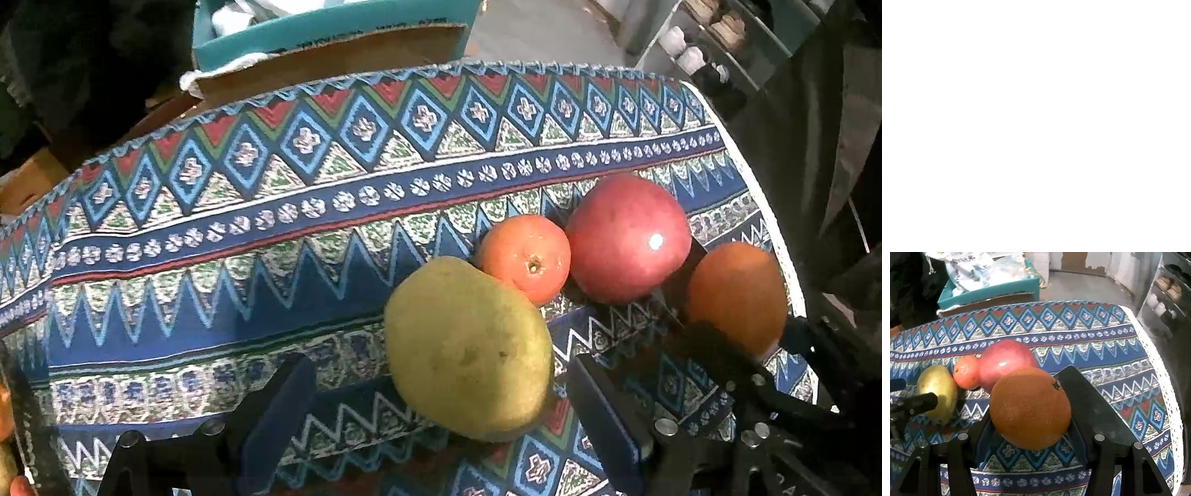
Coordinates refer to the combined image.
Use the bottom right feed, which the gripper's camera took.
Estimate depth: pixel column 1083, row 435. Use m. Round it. 0.08 m
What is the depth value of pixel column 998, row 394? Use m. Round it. 0.09 m
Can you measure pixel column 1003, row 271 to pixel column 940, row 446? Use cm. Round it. 50 cm
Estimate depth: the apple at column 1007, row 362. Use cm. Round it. 13 cm
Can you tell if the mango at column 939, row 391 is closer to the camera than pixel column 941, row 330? yes
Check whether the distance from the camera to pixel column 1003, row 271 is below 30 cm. no
